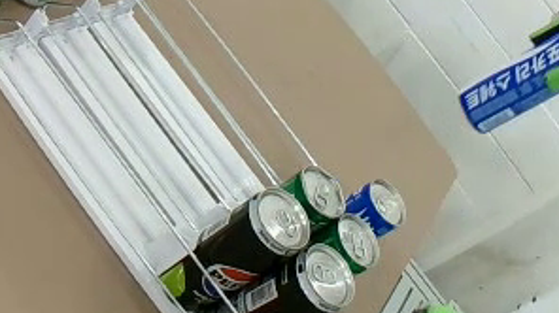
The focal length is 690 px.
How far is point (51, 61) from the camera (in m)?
0.648
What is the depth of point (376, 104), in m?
1.066
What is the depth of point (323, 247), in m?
0.529
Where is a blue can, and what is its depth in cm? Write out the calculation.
Location: (518, 80)
Opposite edges: (512, 64), (534, 106)
Size in pixels = sqrt((534 - 512)^2 + (106 - 64)^2) = 47 px
True size ≈ 4.5 cm
Distance from the camera = focal length * true size / size in pixels = 690 * 4.5 / 47 = 66.1 cm
